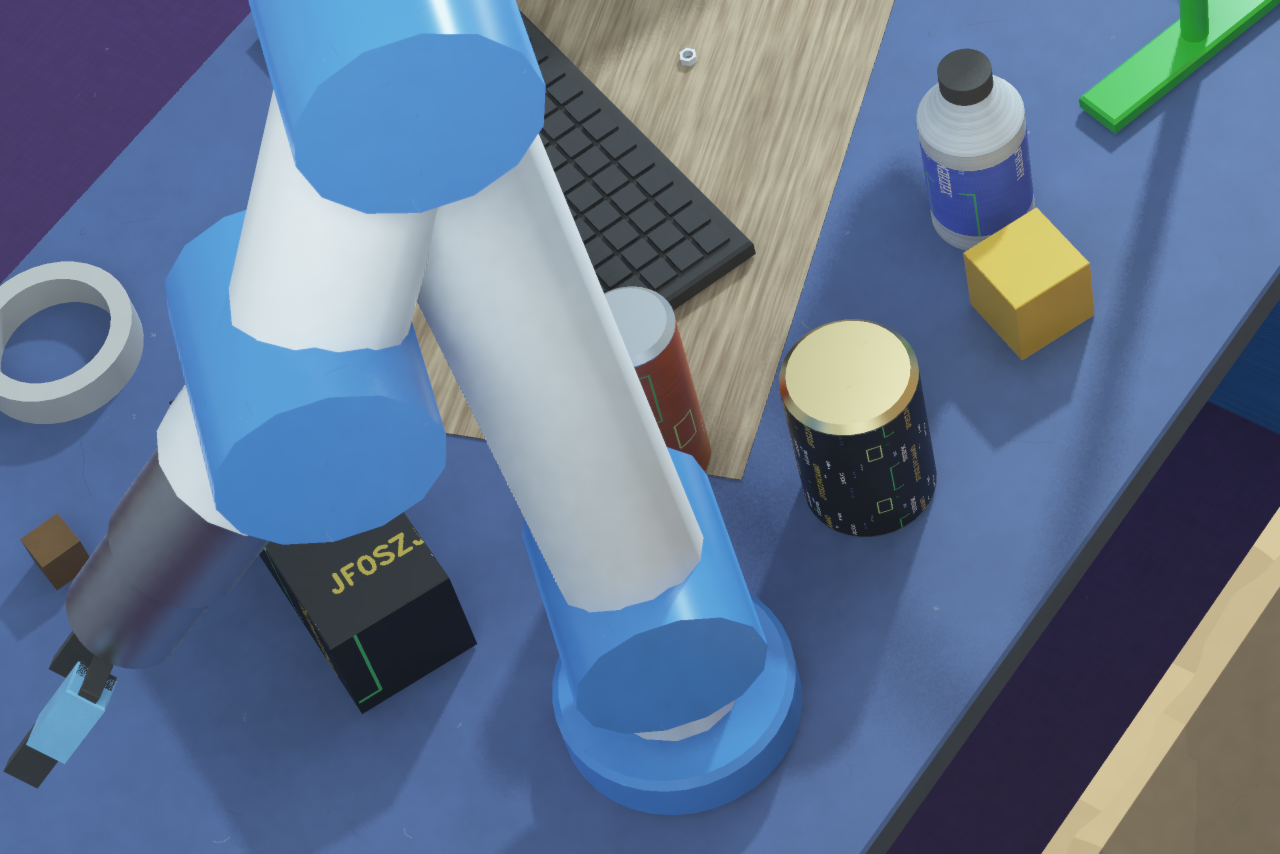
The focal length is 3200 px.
Length of the straight line joining the can near (859, 427) and the block near (56, 551)? I need it in feet. Answer in JSON.
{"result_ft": 1.5}
Tell me how far into the scene the can near (859, 427) sits, measured from the camera. I need it in feet. Answer in JSON.
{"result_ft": 5.5}
The surface at (980, 255) vs the surface at (59, 58): is the first one farther from the camera? Answer in JSON.
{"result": false}
Range to the bottle near (974, 150)? I need it in feet. Answer in JSON.
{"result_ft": 5.8}
Depth to the block near (56, 551), please. I need it in feet. Answer in JSON.
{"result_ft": 5.9}
Compute the depth of the surface at (91, 216) in camera coordinates. I need it in feet. Answer in JSON.
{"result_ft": 6.5}
Please give distance of the surface at (889, 347) from the bottle near (974, 150). I need it in feet. Answer in JSON.
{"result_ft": 0.5}
